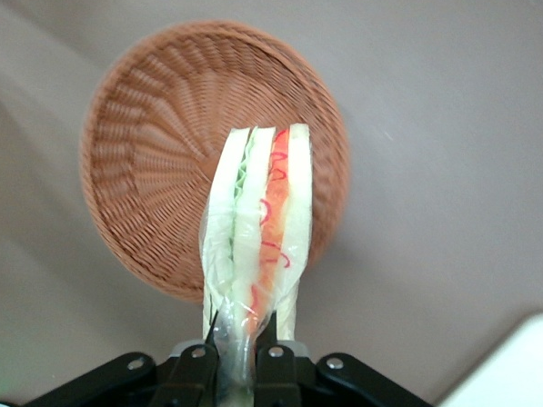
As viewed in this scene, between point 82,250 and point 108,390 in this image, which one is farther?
point 82,250

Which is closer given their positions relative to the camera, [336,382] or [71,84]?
[336,382]

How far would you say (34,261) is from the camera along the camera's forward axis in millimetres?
486

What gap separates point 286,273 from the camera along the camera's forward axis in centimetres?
15.2

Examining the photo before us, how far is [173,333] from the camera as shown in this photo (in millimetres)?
462

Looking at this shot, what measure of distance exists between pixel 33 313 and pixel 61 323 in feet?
0.149

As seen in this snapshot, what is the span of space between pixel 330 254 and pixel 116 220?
25.2cm

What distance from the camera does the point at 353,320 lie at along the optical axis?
1.367 feet

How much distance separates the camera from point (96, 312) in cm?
47.9

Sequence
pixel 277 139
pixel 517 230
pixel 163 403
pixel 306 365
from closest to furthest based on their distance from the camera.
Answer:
pixel 163 403 < pixel 306 365 < pixel 277 139 < pixel 517 230

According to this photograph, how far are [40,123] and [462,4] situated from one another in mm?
510

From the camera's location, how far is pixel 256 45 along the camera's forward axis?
34.2 centimetres

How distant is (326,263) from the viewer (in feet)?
1.358

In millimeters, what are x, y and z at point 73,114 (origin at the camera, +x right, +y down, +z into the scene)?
(-251, -112, 448)

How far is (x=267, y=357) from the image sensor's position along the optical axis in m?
0.112

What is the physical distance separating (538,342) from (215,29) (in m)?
0.477

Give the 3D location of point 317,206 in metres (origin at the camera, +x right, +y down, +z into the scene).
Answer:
(0.049, 0.003, 0.371)

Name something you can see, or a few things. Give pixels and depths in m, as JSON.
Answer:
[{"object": "sandwich", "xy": [258, 215], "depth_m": 0.167}, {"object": "tray", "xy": [517, 370], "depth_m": 0.387}, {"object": "round reddish-brown wicker basket", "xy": [154, 161], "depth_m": 0.421}]
